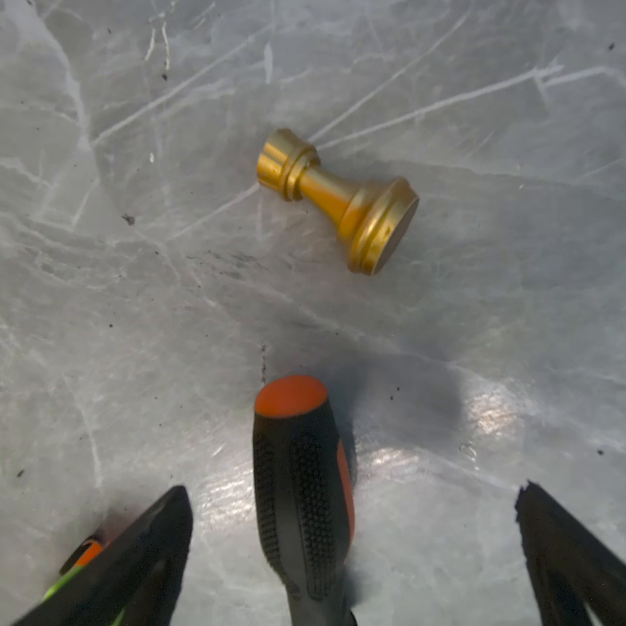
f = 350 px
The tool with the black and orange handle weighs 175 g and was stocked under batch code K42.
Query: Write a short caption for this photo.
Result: A gold chess piece lies on its side near a black and orange tool handle, seen from between two gripper fingers.
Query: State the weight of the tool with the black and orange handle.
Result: The tool weighs 175 g.
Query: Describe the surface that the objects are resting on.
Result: They are on a grey, marble-like surface with pale veins.
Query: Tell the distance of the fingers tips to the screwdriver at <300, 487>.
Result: 0.017 m
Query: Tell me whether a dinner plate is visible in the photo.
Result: No, there is no dinner plate in view.
